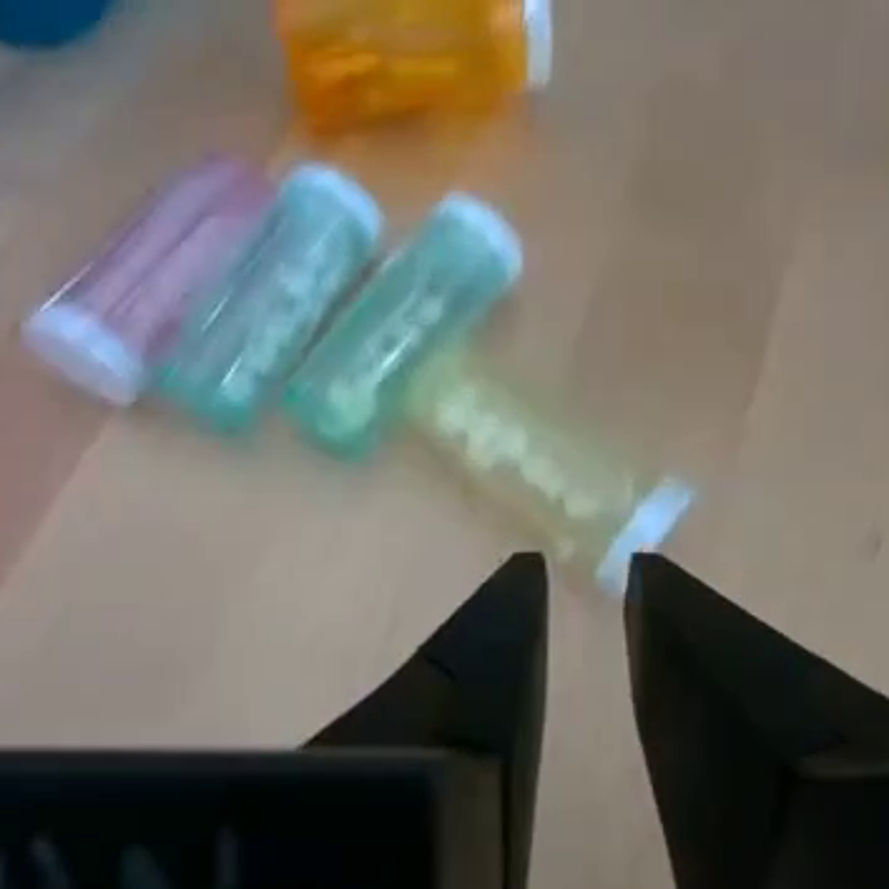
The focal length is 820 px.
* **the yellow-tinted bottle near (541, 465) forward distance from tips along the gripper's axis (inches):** 3.3
